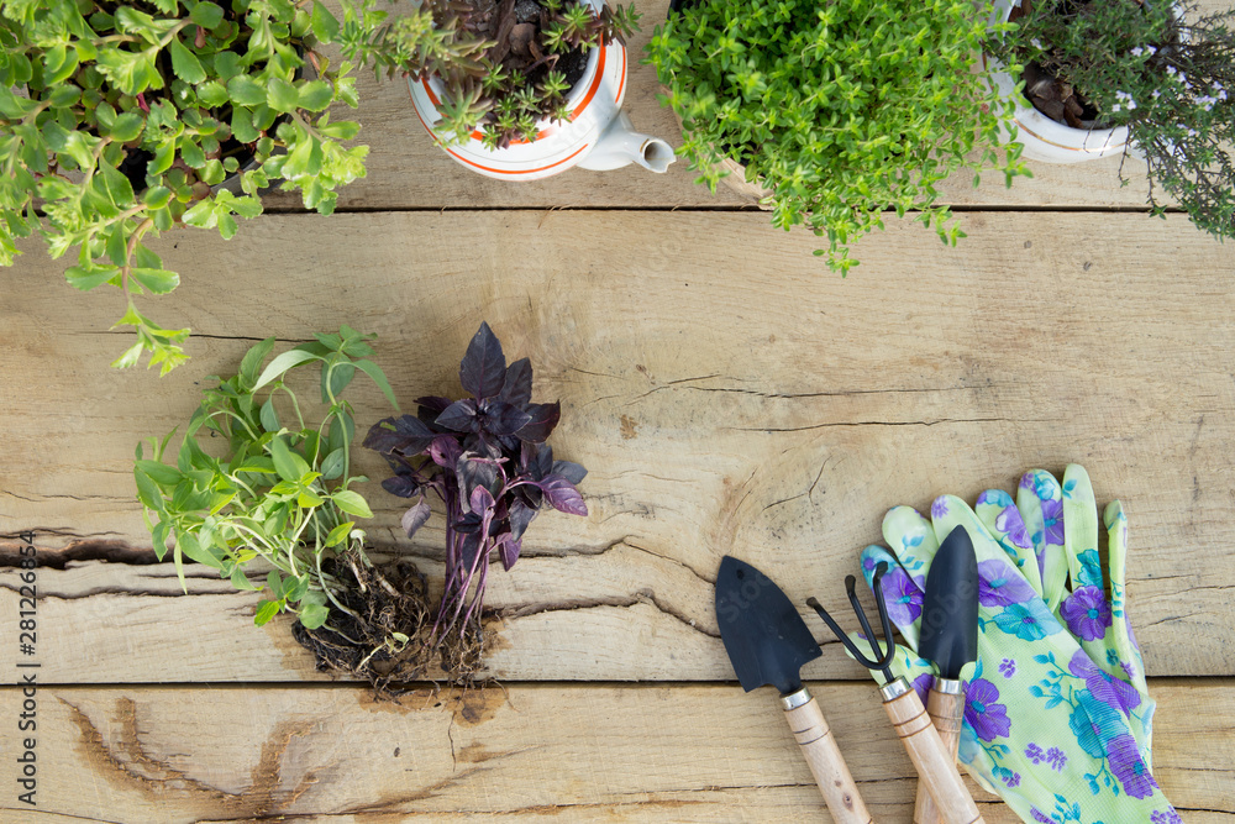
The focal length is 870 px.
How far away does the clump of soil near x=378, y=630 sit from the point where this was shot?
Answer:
approx. 49.4 cm
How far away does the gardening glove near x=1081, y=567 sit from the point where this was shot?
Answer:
approx. 51.5 cm
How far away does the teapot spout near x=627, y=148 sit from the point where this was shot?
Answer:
approx. 41.0 cm
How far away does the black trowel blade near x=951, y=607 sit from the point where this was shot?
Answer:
approx. 51.1 cm
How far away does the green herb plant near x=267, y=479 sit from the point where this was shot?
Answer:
approx. 47.5 cm
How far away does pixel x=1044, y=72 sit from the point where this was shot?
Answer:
approx. 42.9 cm
